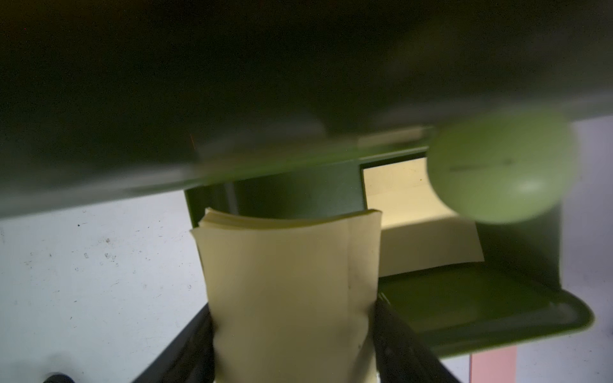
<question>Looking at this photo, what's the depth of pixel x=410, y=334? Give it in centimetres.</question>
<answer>~7.3 cm.</answer>
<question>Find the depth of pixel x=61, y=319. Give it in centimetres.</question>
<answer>~23.2 cm.</answer>
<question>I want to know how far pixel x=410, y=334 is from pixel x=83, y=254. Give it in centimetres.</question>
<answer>~31.5 cm.</answer>
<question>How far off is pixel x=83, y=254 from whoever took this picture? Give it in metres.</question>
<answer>~0.229 m.</answer>
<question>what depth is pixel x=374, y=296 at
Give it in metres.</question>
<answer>~0.082 m.</answer>
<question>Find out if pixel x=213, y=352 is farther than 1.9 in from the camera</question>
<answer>Yes.</answer>
